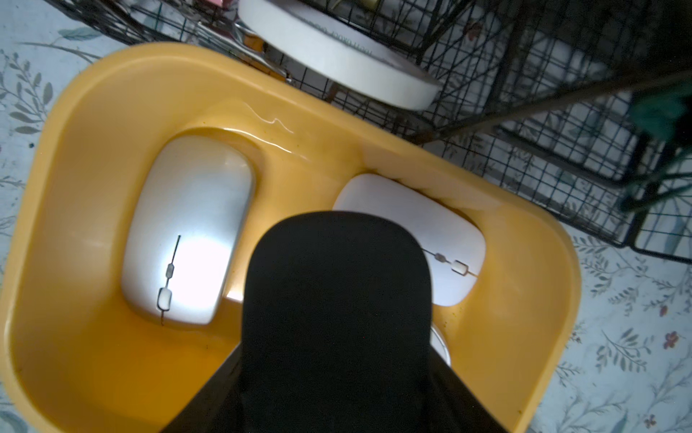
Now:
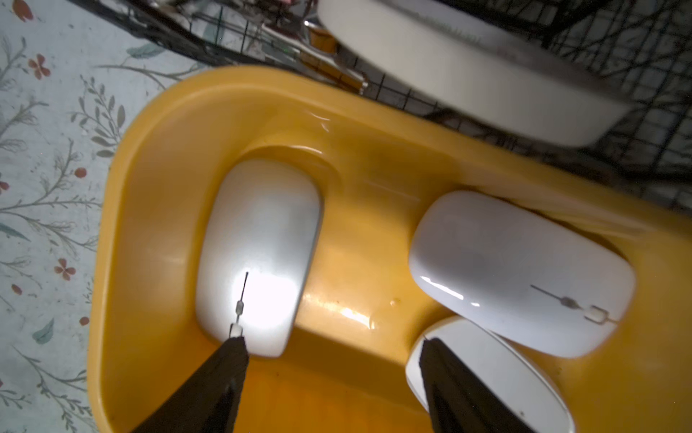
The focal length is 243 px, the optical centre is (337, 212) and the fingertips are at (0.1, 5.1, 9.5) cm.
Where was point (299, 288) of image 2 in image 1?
[229, 252]
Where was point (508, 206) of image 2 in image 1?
[399, 186]
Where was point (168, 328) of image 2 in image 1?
[89, 299]
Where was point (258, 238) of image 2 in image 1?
[191, 205]
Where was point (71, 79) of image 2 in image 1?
out of view
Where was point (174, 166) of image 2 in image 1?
[107, 131]
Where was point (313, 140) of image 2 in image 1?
[247, 124]
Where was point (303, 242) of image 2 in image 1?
[234, 212]
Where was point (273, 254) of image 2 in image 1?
[206, 220]
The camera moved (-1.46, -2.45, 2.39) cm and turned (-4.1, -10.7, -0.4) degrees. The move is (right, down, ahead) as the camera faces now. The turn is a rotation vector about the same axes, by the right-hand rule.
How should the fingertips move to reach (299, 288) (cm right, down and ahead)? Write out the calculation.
In image 1: (229, 252)
Lens distortion: small
With the camera's turn undone = (229, 252) rotated by (4.1, 10.7, 0.4) degrees = (280, 232)
Disparity in y = 232 - 288 = -56 px
Pixels from centre = 232 - 212 = 20 px
Depth = (focal length × move down - pixels from centre × move ahead) / disparity = (243 × (-2.45) - 20 × 2.39) / (-56) = (-595.35 - 47.8) / (-56) = -643.15 / (-56) = 11.5 cm
Right of the camera ≈ -1.8 cm
Down from the camera ≈ 3.3 cm
From the fingertips = (right, down, depth) - fingertips = (-1.8, 3.3, 11.5) - (0.1, 5.1, 9.5) = (-1.9, -1.8, 2.0) cm
Would the fingertips close on that exact spot? no
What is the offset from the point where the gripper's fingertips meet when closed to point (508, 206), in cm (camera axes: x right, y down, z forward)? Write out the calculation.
In image 1: (399, 186)
Lens distortion: small
With the camera's turn undone = (399, 186) rotated by (4.1, 10.7, 0.4) degrees = (452, 166)
Disparity in x = 452 - 508 = -56 px
Pixels from centre = 452 - 337 = 115 px
Depth = (focal length × move right - pixels from centre × move ahead) / disparity = (243 × (-1.46) - 115 × 2.39) / (-56) = (-354.78 - 274.85) / (-56) = -629.63 / (-56) = 11.2 cm
Right of the camera = (x - centre x) × depth / focal length = (508 - 337) × 11.2 / 243 = 7.9 cm
Down from the camera = (y - centre y) × depth / focal length = (206 - 212) × 11.2 / 243 = -0.3 cm
From the fingertips = (right, down, depth) - fingertips = (7.9, -0.3, 11.2) - (0.1, 5.1, 9.5) = (7.8, -5.4, 1.7) cm
Would the fingertips close on that exact spot? no
